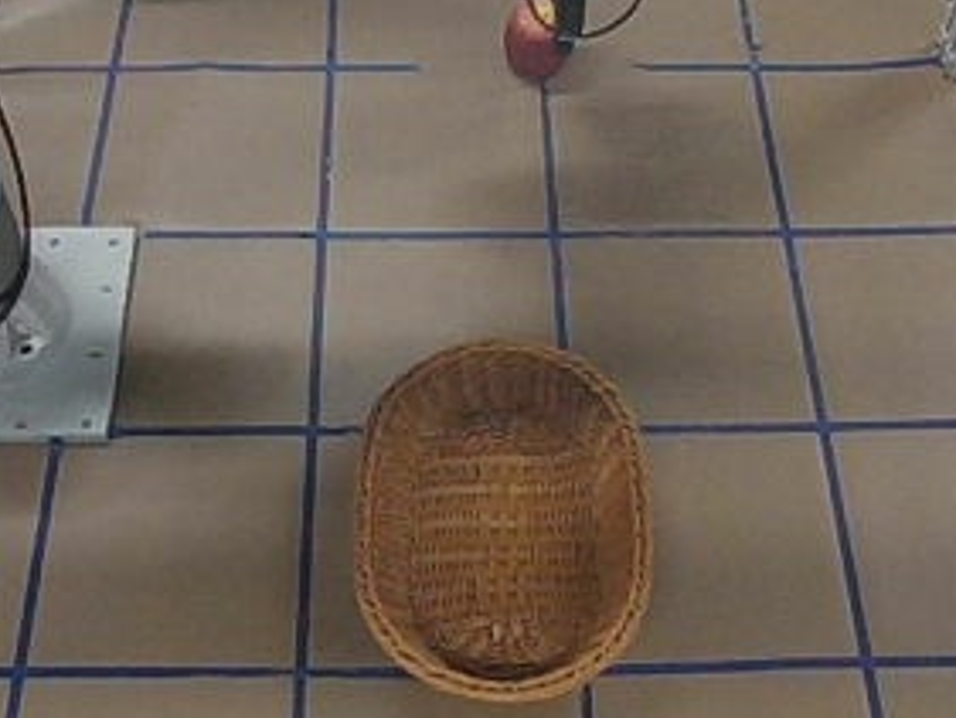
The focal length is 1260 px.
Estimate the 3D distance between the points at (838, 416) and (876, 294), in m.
0.15
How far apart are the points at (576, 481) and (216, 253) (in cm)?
45.4
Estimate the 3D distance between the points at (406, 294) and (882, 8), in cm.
68.8
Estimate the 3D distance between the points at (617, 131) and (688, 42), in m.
0.17
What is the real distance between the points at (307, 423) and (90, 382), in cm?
21.2
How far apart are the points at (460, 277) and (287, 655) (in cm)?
43.6
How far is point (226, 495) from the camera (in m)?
1.15
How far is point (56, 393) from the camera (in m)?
1.19
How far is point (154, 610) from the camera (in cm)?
108.9
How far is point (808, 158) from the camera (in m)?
1.35
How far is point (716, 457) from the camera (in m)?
1.16
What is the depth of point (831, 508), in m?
1.13
